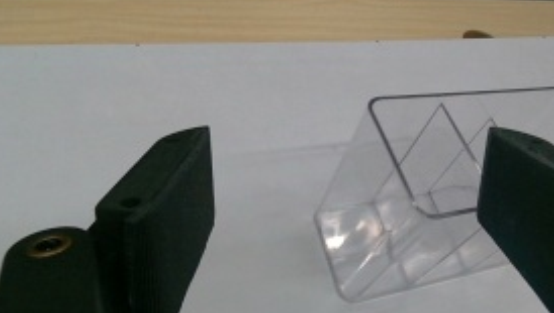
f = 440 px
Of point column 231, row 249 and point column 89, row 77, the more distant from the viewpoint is point column 89, row 77.
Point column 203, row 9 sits 0.40 m from the camera.
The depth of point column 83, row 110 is 0.29 m.
